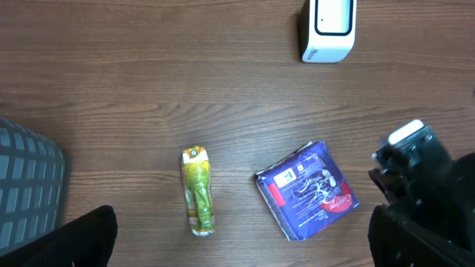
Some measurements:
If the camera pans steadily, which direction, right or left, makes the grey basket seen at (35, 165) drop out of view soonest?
Right.
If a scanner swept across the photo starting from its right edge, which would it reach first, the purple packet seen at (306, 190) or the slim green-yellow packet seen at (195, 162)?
The purple packet.
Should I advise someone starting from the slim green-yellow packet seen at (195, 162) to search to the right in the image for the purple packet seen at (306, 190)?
Yes.
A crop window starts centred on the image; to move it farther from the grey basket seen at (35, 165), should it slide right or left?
Right.
